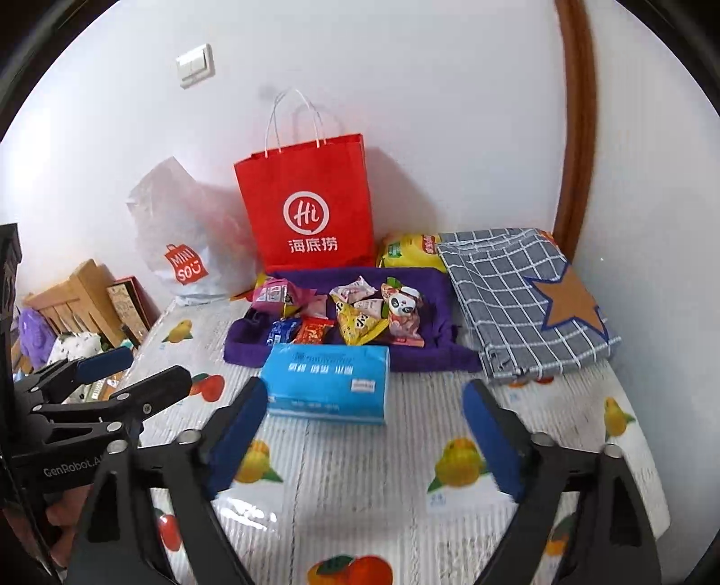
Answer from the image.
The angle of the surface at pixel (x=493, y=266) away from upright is 75°.
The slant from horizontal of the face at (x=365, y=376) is 7°.
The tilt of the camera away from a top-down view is 54°.
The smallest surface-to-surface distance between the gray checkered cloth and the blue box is 0.122 meters.
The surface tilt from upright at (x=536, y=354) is 81°.
